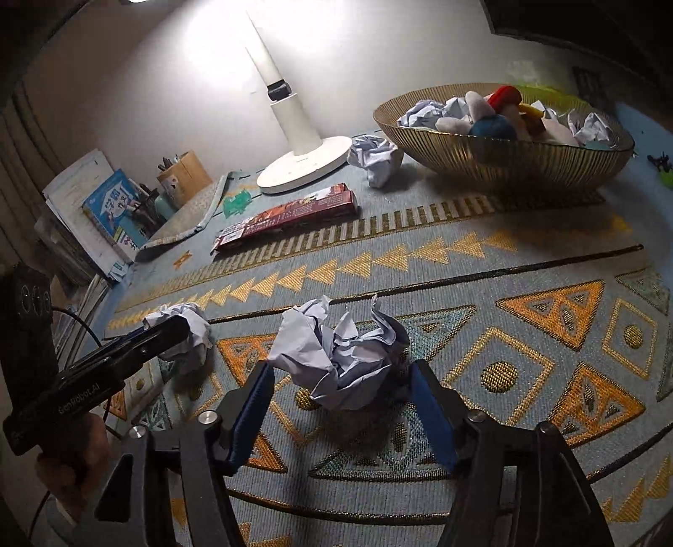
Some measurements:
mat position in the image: (483, 269)
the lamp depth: 13.8 inches
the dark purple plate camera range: not in frame
